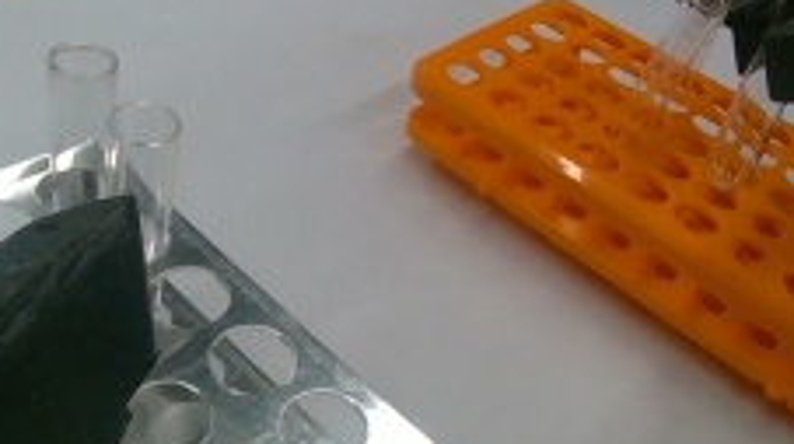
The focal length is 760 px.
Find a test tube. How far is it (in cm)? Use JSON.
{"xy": [78, 61], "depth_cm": 17.2}
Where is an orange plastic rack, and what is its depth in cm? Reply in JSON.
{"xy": [760, 263], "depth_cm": 27.2}
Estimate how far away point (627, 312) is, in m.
0.31
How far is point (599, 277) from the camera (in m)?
0.32
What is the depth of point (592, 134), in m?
0.31
